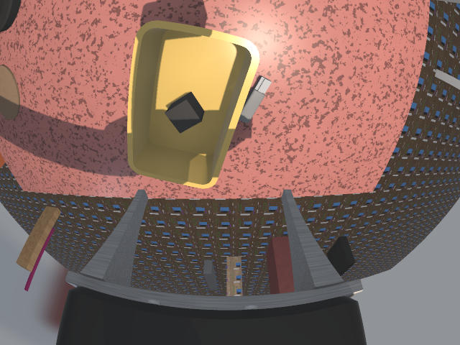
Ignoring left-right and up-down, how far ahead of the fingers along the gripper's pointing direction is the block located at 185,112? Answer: 9.6 cm
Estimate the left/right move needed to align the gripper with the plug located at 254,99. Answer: 3.6 cm right
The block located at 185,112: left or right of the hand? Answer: left
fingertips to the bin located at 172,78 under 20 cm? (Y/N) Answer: Y
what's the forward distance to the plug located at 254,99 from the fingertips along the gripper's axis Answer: 11.4 cm
